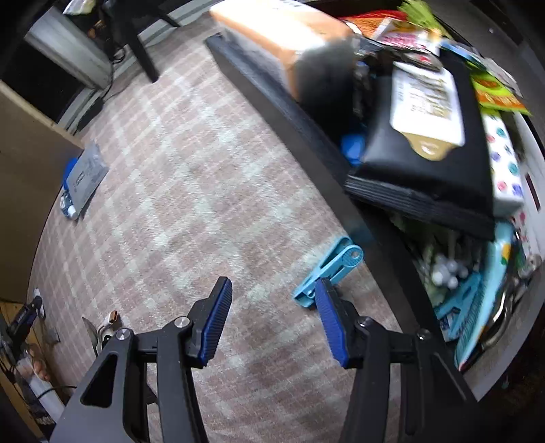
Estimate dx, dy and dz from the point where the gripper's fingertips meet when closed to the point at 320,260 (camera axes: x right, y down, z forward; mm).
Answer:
(34, -12, 21)

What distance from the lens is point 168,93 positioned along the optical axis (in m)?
0.186

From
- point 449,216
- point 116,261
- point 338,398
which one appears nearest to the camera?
point 449,216

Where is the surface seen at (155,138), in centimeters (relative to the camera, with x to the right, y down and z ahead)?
(-12.1, -9.3, 18.1)

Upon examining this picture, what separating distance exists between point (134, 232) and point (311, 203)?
6.49 inches

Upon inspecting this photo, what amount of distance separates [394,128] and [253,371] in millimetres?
202

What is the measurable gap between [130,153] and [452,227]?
284 millimetres

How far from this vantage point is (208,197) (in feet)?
0.542

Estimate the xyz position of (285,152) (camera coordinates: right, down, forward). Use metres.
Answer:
(0.011, -0.059, 0.161)

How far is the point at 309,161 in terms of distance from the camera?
13.1cm

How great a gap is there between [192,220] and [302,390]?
17.3 cm

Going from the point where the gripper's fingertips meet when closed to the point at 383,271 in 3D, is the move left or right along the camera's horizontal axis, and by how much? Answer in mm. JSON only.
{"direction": "right", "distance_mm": 70}

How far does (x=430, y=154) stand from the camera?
8.4 centimetres

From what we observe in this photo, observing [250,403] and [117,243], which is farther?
[117,243]

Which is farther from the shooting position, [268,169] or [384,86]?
[268,169]

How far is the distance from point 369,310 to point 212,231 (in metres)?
0.139

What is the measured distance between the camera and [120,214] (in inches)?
7.01

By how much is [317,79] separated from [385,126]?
51mm

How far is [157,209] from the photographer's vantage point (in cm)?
17.2

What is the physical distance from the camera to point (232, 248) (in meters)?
0.159

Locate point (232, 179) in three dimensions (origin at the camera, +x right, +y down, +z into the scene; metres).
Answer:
(-0.031, -0.038, 0.164)

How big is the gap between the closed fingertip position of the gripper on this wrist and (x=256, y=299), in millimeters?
32

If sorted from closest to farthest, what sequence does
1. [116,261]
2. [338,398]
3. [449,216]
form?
[449,216], [338,398], [116,261]

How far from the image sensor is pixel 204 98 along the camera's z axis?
0.177 meters

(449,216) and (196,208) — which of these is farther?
(196,208)

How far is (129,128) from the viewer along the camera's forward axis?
19.0cm

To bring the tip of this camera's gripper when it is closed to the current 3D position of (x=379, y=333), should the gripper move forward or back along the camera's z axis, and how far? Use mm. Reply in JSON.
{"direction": "back", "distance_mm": 65}
